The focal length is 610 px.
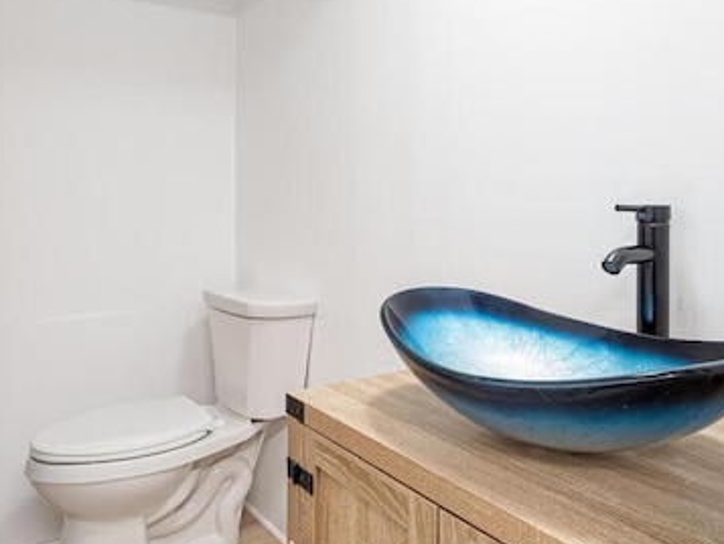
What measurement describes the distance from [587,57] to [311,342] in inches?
49.4

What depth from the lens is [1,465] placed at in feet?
7.04

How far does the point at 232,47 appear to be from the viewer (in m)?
2.40

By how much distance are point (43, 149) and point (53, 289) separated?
0.48 m

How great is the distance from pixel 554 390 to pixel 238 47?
2.10 metres

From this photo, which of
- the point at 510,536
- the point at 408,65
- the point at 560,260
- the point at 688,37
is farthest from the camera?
the point at 408,65

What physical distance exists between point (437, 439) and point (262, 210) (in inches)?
60.5

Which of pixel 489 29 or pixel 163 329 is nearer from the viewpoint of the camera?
pixel 489 29

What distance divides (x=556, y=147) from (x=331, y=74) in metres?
0.87

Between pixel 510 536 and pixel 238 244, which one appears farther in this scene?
pixel 238 244

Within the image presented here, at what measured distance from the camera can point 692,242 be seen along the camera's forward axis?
1.01 metres

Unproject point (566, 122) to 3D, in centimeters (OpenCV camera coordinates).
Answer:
(41, -30, 118)

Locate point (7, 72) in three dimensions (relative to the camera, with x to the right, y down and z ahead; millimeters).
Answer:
(-1174, -667, 2004)

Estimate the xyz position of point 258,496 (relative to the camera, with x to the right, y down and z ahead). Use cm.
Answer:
(-38, 82, 239)

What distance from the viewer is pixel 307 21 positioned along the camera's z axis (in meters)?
1.95

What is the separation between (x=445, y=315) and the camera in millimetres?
1192

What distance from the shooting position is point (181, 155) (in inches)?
92.1

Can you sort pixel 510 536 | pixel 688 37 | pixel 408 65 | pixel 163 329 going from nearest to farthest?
pixel 510 536 → pixel 688 37 → pixel 408 65 → pixel 163 329

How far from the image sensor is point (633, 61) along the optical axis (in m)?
1.06

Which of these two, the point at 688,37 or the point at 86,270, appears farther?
the point at 86,270

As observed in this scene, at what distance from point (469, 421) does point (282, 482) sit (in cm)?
146

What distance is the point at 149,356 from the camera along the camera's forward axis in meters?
2.35

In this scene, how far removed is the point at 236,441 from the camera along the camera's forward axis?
2.02 meters
